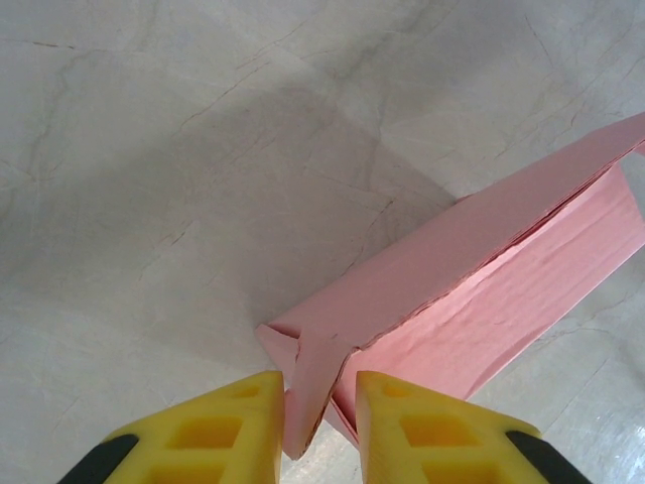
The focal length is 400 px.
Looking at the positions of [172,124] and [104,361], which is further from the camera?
[172,124]

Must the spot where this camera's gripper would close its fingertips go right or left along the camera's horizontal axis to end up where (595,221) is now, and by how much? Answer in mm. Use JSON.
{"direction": "right", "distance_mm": 108}

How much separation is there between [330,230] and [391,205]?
44 mm

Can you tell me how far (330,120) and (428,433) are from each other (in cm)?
20.0

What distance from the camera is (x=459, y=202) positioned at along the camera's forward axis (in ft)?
0.802

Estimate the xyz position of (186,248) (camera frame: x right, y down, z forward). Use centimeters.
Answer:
(-6.8, 0.3, 20.6)

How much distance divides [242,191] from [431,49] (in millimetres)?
165

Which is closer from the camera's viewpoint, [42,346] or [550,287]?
[550,287]

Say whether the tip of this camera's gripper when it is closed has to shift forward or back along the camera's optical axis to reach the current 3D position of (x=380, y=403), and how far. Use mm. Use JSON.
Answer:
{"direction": "back", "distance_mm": 20}

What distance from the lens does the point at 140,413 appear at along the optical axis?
0.191m

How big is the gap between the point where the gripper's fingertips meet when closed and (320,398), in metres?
0.005

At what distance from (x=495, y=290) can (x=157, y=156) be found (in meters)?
0.172

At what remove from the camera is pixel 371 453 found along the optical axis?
72 mm

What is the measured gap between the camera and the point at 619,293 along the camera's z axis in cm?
29.7

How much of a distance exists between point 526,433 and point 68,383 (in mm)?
195

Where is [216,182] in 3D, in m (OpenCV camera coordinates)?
(-0.054, -0.033, 0.214)

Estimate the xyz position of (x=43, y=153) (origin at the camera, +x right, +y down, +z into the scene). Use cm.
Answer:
(-13.3, -4.3, 19.0)

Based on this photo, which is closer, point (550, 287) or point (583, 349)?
point (550, 287)

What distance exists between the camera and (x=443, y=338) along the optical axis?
0.127 m

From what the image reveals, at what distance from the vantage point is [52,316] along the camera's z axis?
0.184 metres

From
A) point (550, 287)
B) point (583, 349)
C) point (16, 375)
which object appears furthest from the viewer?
point (583, 349)

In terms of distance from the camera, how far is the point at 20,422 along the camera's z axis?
0.577 ft

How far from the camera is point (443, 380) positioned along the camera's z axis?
0.127 metres

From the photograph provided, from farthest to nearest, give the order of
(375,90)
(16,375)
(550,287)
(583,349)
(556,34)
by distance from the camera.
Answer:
1. (556,34)
2. (583,349)
3. (375,90)
4. (16,375)
5. (550,287)

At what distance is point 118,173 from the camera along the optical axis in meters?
0.199

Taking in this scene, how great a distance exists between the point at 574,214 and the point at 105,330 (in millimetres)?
212

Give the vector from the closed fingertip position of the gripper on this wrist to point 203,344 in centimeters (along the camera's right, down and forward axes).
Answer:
(-5.9, 1.7, 11.0)
